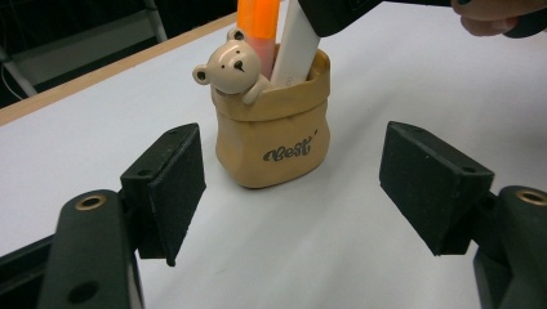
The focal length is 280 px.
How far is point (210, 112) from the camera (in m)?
0.29
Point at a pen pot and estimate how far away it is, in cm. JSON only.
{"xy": [274, 133], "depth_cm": 17.1}
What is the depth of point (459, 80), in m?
0.29
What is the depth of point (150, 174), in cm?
7.0
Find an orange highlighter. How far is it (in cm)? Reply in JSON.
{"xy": [258, 27], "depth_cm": 17.3}
